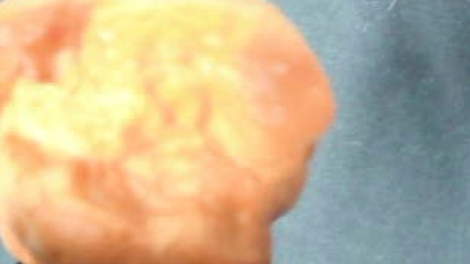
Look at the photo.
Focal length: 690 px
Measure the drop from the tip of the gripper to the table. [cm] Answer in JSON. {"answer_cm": 20}
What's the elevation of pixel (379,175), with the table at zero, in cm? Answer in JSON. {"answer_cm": 0}
